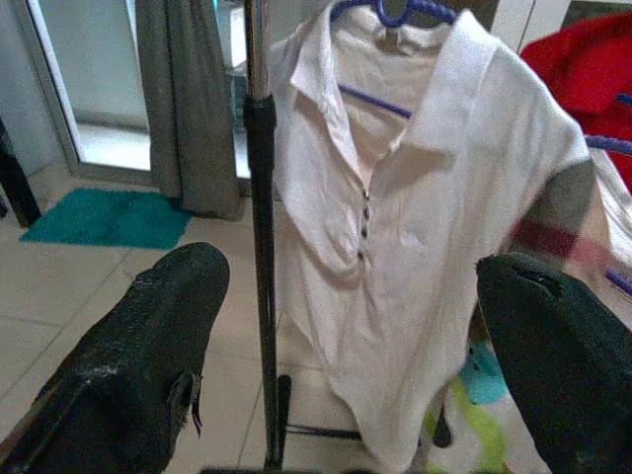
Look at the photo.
Would the point at (170, 302) be more than 10 centimeters from the camera in this shot? (yes/no)
Answer: no
Locate a white polo shirt with one point.
Answer: (415, 227)
